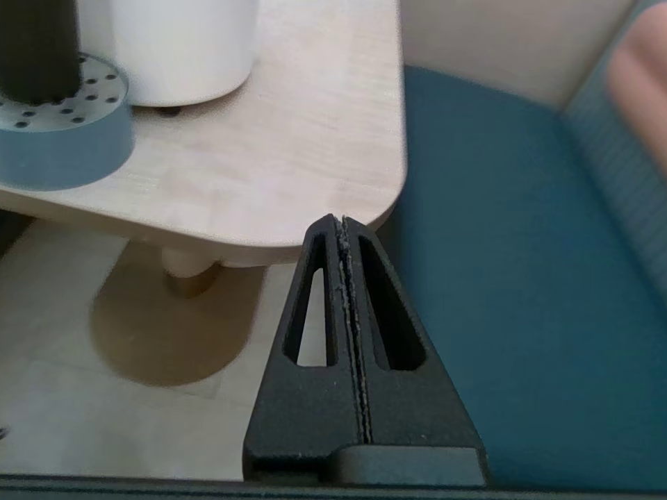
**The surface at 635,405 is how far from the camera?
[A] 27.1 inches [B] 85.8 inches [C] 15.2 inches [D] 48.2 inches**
[A]

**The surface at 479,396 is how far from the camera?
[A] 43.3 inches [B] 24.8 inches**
[B]

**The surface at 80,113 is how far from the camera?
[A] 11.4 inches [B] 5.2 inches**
[A]

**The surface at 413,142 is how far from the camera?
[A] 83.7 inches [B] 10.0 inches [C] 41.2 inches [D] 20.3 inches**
[C]

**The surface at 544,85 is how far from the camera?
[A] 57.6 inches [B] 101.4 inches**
[A]

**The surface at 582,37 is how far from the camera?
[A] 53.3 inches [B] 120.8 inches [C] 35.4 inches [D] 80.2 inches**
[A]

